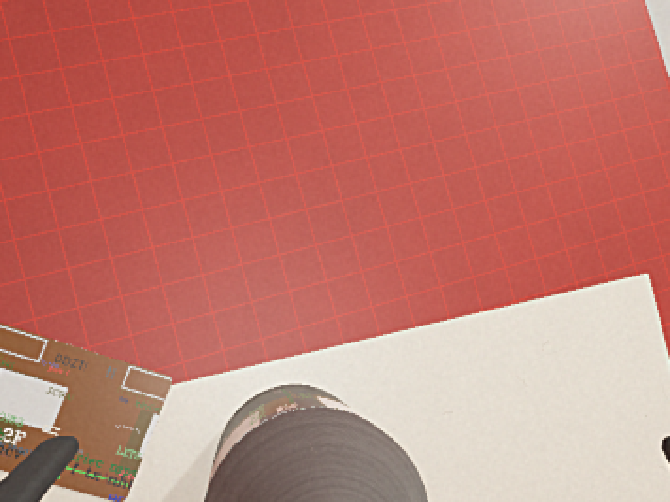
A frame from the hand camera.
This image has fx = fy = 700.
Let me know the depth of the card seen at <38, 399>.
That's 30.6 cm.

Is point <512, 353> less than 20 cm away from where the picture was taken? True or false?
False.

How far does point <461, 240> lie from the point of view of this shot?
The depth is 33.7 cm.

